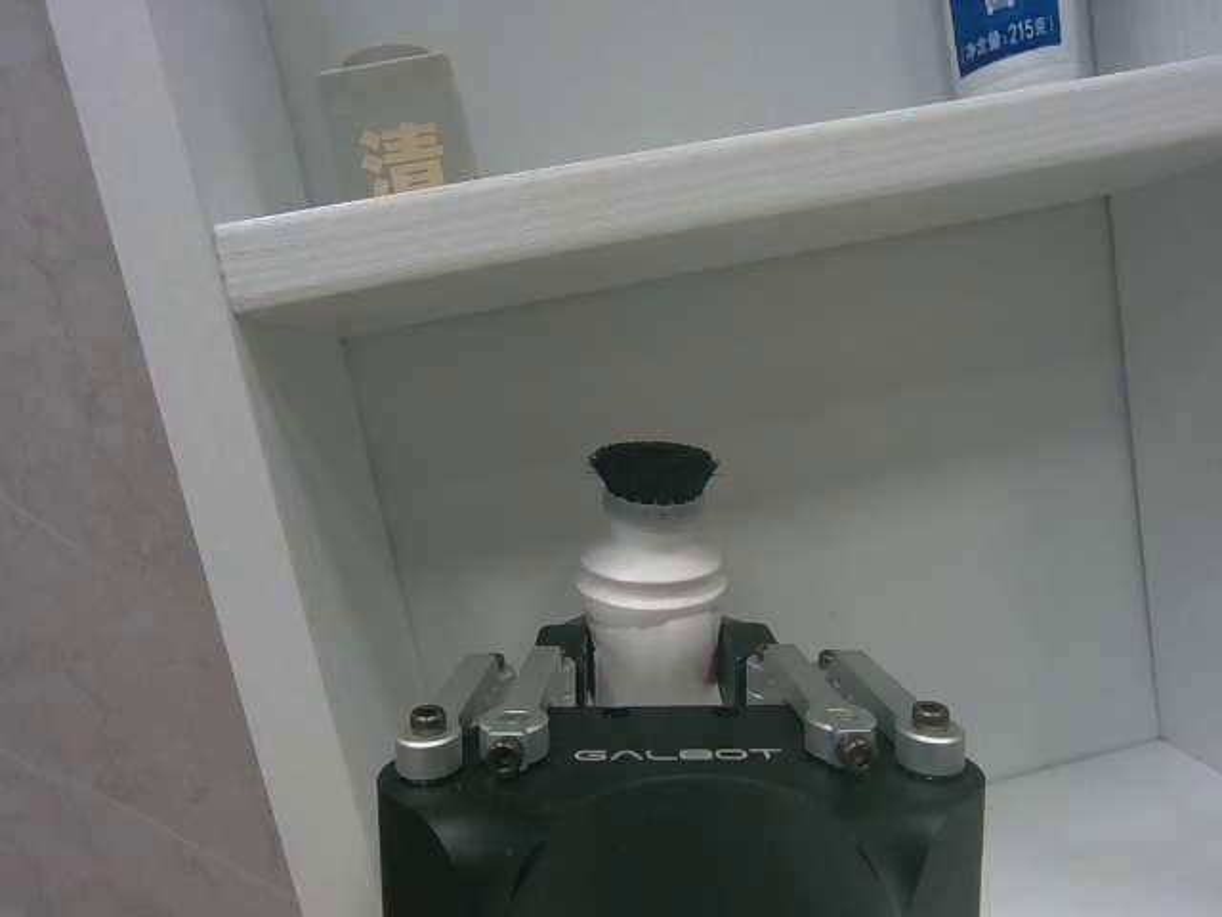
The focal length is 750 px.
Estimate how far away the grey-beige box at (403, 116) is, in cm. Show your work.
True size ≈ 3.2 cm
Edges: (328, 130), (461, 107)
Size in the image = √((461 − 328)² + (130 − 107)²) = 135 px
Depth = focal length × true size ÷ size in the image = 750 × 3.2 ÷ 135 = 17.8 cm
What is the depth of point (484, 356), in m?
0.233
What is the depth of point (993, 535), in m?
0.261
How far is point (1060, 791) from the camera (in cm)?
26.0
